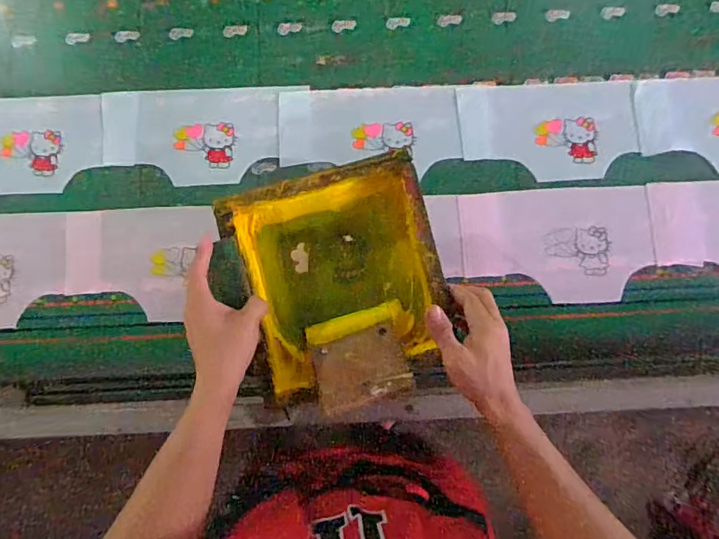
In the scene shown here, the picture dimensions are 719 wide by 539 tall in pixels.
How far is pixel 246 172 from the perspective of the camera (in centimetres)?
66.2

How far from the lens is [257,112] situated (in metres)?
0.68

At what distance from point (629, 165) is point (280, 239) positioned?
475 millimetres

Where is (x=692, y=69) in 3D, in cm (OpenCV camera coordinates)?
(45.1, -27.1, 68.2)

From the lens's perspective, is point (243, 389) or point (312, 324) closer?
point (243, 389)

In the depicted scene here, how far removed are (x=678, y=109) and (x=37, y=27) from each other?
0.90m

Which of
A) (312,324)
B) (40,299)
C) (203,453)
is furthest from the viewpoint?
(40,299)

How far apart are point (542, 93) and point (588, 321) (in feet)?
1.05

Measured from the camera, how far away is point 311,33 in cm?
69.8

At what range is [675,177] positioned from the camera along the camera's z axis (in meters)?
0.66

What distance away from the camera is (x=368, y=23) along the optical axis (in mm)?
703

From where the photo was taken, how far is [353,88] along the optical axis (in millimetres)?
690

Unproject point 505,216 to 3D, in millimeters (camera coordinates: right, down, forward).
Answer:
(195, -71, 665)

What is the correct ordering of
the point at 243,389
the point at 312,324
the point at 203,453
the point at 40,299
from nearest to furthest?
the point at 203,453, the point at 243,389, the point at 312,324, the point at 40,299

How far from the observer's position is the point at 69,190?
0.66m

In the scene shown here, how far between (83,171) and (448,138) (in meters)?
0.50

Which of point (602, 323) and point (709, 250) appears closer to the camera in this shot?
point (602, 323)

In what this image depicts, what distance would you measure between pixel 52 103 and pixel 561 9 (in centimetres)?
72.0

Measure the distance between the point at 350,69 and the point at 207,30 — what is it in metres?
0.21

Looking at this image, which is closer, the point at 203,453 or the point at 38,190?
the point at 203,453

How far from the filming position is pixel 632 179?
66.2cm

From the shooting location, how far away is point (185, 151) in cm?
67.2

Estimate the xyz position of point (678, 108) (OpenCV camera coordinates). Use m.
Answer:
(0.431, -0.218, 0.679)
